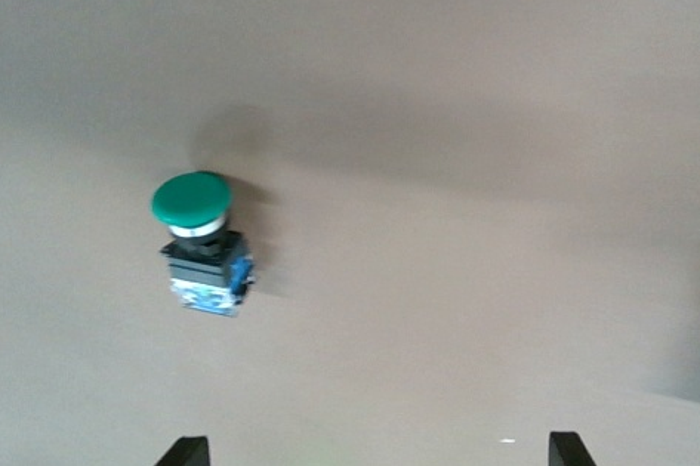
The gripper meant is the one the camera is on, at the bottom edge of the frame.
> Wrist camera view: which way, up or down, to aim the gripper at the green-capped button?
up
> what's the side-to-side gap from the fingers to the green-capped button
(in millimetres)
left: 103
> What is the forward (approach-axis) distance from the jaw tips to the green-capped button, in millimetres? Number only.
127
